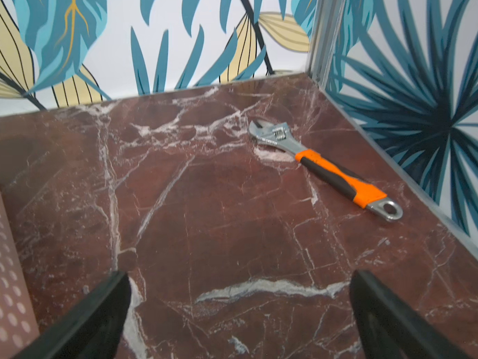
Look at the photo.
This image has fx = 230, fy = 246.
[INFO] fingertip approach distance the orange-handled wrench located at (321, 166): 178 millimetres
[INFO] the orange-handled wrench located at (321, 166) side relative to gripper (left/right): right
